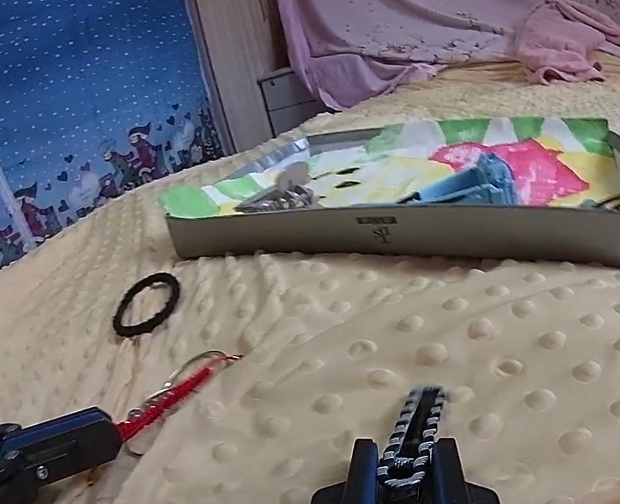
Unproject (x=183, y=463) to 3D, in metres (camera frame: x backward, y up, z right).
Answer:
(-0.143, -0.075, -0.051)

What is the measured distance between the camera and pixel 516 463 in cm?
10.3

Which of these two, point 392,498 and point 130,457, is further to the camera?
point 130,457

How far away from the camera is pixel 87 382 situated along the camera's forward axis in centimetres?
22.2

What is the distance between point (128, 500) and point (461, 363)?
13.9 centimetres

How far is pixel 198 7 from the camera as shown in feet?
4.312

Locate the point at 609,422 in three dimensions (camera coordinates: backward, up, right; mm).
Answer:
(-103, -51, 94)

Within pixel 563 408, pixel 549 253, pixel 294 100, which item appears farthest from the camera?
pixel 294 100

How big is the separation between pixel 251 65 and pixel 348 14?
1.323ft

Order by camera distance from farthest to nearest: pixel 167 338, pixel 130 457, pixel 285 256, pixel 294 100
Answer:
pixel 294 100 > pixel 285 256 > pixel 167 338 > pixel 130 457

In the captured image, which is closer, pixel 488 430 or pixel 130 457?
pixel 488 430

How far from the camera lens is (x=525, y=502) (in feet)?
0.298

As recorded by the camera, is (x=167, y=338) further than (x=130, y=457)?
Yes

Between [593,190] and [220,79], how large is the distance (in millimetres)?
1405

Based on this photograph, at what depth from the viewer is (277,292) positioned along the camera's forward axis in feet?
0.736

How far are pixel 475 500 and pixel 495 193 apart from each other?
18.7cm

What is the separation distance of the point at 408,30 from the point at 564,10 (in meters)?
0.528

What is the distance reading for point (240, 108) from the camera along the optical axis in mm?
1539

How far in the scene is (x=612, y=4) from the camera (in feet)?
3.568

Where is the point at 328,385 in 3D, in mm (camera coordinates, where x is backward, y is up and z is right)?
(-158, -51, 6)

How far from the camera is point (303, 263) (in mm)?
249

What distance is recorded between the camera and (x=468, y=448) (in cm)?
11.2

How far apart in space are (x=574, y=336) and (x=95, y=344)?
270 millimetres
